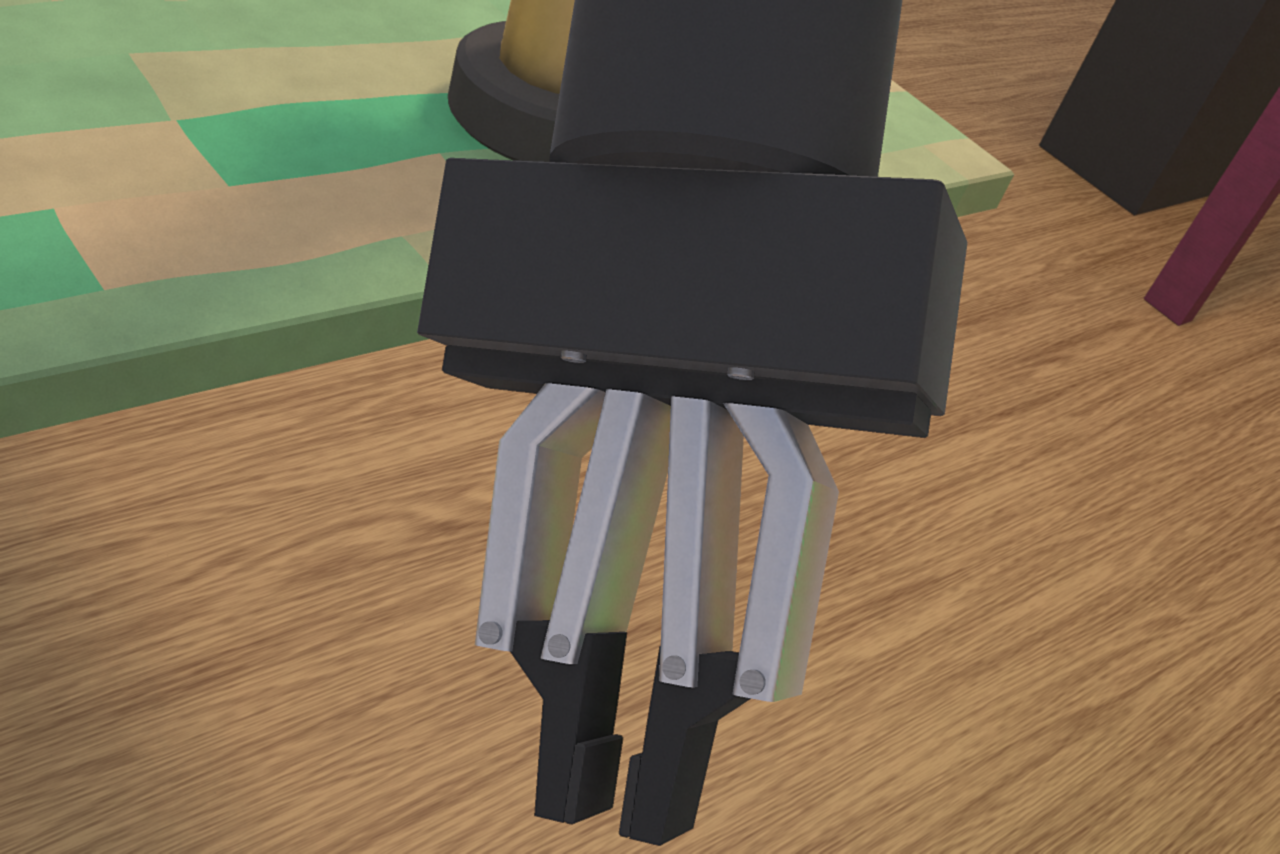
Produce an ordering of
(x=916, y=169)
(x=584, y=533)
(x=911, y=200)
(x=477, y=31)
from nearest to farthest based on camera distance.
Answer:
(x=911, y=200) → (x=584, y=533) → (x=477, y=31) → (x=916, y=169)

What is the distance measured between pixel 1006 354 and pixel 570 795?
2.250 metres

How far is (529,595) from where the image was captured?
0.862 ft

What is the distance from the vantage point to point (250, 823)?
132.9 centimetres

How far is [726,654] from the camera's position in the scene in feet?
0.831

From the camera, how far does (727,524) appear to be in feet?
0.856

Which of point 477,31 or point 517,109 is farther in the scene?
point 477,31

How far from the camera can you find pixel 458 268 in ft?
0.853

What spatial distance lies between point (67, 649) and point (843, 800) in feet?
2.930

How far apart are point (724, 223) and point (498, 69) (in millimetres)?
473

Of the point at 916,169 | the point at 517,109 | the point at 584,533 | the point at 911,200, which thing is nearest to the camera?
the point at 911,200

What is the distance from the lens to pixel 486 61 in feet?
2.249

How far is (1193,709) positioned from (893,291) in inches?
70.99

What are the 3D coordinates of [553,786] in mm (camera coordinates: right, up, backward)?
(-17, -69, -251)

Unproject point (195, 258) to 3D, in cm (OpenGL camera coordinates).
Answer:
(-18.9, 7.2, -55.8)

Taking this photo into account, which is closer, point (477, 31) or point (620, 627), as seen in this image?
point (620, 627)

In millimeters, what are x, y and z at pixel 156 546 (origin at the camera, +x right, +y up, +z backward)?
(-573, -142, -1553)

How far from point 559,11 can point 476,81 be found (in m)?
0.057

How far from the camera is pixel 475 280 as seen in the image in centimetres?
25.8

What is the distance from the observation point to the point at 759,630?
0.239 metres

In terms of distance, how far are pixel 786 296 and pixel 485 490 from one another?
155.5cm

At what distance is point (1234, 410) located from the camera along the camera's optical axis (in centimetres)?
245.7
